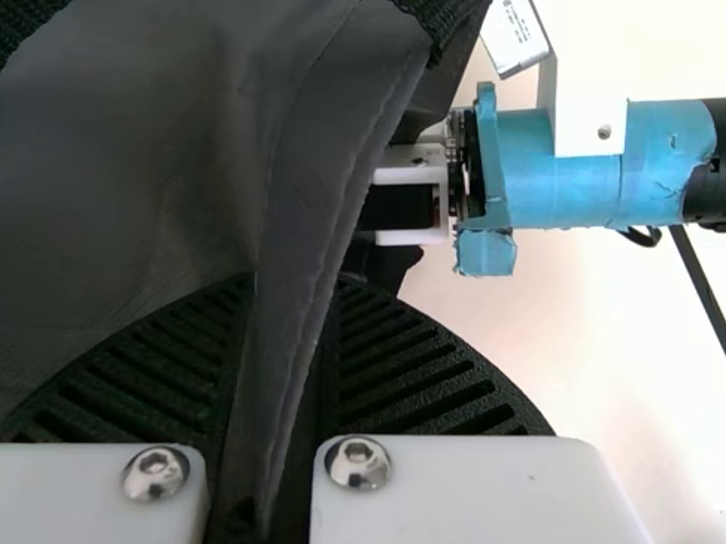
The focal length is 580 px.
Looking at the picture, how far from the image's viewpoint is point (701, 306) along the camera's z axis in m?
0.48

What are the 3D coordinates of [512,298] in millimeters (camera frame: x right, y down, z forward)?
(100, 17, 398)

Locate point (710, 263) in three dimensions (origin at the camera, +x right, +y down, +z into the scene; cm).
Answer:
(28.7, -0.8, 49.4)

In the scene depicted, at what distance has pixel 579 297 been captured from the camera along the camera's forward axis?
424mm

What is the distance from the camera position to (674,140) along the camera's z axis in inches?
8.89

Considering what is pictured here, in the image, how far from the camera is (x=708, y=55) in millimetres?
542

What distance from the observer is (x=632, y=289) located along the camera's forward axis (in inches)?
17.64

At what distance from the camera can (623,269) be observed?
0.45 meters

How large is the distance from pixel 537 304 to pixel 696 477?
0.597ft

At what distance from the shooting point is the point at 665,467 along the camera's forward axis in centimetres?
43.2

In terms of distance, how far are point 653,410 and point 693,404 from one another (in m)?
0.04

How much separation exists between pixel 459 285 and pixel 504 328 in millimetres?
43

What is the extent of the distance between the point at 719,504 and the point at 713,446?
1.59 inches

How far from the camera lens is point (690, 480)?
440 mm

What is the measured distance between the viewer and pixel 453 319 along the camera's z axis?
375 millimetres

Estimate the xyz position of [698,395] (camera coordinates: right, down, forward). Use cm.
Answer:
(25.5, 9.3, 45.9)
